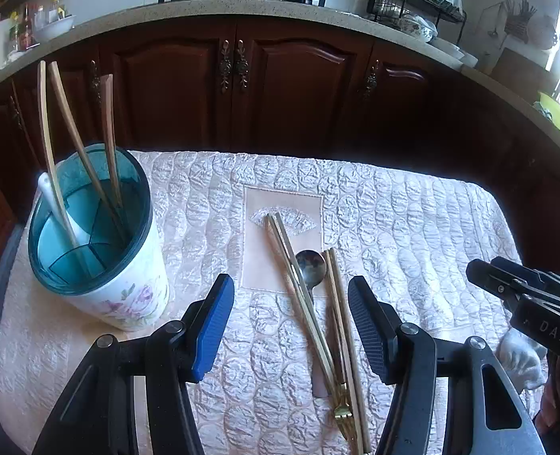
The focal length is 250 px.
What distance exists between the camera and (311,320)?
23.4cm

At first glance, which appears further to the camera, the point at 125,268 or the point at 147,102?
the point at 147,102

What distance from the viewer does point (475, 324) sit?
0.762 ft

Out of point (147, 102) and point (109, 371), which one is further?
point (147, 102)

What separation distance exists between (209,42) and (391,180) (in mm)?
562

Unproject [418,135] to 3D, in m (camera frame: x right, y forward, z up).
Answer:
(0.544, 0.814, 0.364)

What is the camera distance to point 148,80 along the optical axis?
524 millimetres

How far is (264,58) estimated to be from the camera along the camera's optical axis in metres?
0.552

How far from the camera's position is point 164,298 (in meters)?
0.218

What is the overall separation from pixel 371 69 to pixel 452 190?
0.498 meters

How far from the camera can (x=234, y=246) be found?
27.8 cm

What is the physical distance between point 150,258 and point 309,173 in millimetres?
222

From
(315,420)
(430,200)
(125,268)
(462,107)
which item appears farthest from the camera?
(462,107)

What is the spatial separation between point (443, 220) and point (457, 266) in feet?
0.254

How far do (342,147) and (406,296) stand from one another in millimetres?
670

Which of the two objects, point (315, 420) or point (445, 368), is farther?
point (315, 420)

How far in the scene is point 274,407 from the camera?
0.574ft

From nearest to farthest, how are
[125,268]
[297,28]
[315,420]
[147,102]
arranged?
[125,268], [315,420], [297,28], [147,102]

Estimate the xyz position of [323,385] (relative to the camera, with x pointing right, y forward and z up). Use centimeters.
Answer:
(3.9, 19.2, -14.7)

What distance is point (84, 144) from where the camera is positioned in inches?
23.60

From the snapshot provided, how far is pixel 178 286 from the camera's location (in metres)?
0.243

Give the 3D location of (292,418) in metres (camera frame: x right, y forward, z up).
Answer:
(0.009, 0.168, -0.168)

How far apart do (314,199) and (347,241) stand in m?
0.069
